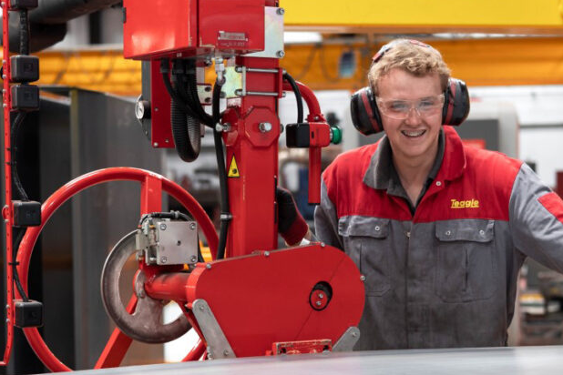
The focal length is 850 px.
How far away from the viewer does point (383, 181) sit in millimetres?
2377

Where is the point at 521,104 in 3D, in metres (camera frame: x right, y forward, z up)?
(4.66, 16.50, 1.62)

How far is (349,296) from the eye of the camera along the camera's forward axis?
1.98 meters

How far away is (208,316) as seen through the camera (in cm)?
180

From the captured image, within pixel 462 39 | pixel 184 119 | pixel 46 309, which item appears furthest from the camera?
pixel 462 39

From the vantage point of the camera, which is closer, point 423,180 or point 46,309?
point 423,180

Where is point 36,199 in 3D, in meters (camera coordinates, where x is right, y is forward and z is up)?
(-1.02, 3.57, -0.05)

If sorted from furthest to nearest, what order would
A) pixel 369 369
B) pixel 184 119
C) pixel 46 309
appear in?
pixel 46 309, pixel 184 119, pixel 369 369

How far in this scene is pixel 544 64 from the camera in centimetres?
898

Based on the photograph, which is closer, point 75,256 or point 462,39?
point 75,256

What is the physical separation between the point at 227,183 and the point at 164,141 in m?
0.25

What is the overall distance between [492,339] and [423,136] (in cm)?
60

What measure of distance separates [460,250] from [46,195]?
77.4 inches

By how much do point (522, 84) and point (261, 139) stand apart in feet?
26.0

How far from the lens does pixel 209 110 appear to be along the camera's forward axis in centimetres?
207

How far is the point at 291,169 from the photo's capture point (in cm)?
1478

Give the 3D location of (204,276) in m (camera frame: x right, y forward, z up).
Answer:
(-0.16, 1.79, -0.19)

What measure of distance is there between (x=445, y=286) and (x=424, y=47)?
651mm

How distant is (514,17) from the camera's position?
4034 mm

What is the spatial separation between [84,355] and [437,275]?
187 centimetres

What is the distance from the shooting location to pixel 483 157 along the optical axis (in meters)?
2.37

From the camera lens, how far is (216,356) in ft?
5.97

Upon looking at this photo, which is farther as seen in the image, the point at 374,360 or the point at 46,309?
the point at 46,309
